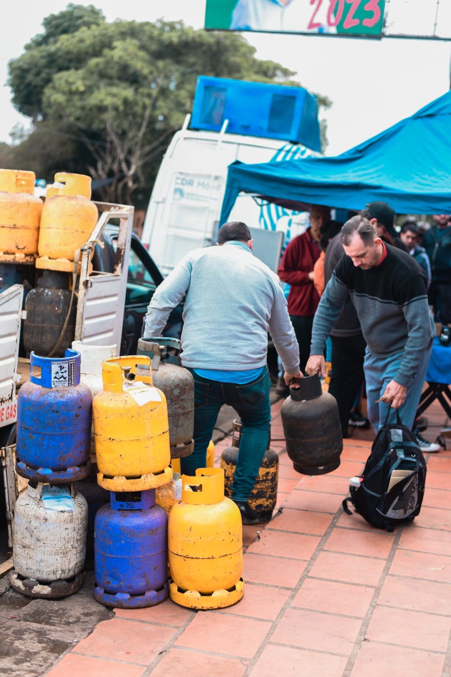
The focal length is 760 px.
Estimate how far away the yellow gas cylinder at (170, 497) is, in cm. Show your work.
Edge pixels: (177, 473), (168, 516)
Physical size ≈ 24.2 cm
Apparent size = √((177 - 168)² + (516 - 473)²) = 44 px
Distance = focal length · physical size / apparent size = 760 · 24.2 / 44 = 418.0 cm
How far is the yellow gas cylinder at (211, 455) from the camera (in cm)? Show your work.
Edge pixels: (211, 440), (209, 467)
Physical size ≈ 17.9 cm
Apparent size = √((211 - 209)² + (467 - 440)²) = 27 px
Distance = focal length · physical size / apparent size = 760 · 17.9 / 27 = 503.9 cm
